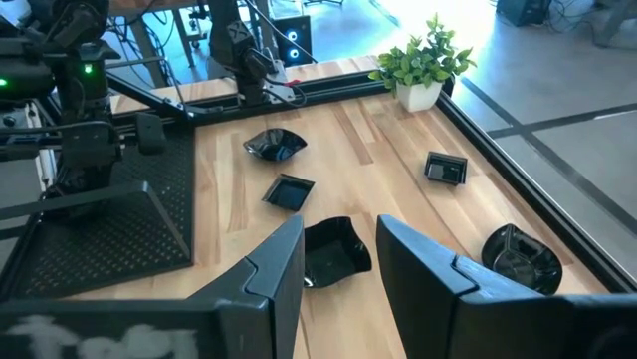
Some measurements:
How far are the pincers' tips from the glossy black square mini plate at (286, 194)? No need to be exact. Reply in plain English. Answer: roughly 39 centimeters
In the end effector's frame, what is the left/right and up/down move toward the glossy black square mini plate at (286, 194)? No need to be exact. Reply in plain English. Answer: Move 6 centimeters to the left and 14 centimeters down.
